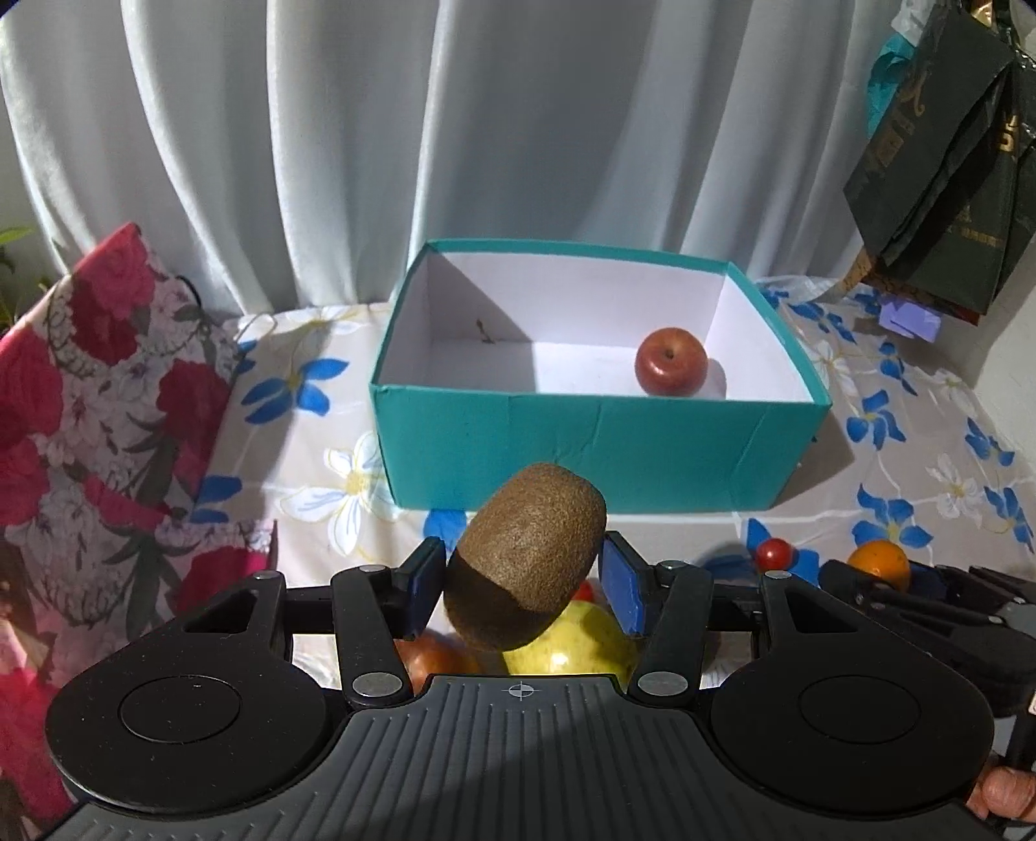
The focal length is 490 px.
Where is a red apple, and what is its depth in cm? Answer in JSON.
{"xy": [671, 366], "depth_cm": 38.7}
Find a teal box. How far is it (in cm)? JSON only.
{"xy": [505, 366], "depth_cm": 44.5}
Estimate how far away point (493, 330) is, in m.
0.465
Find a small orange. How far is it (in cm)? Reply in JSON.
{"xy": [882, 559], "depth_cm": 18.7}
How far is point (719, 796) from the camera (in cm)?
3.9
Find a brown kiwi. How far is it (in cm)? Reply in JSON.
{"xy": [526, 550], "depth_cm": 12.8}
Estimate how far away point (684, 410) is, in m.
0.262
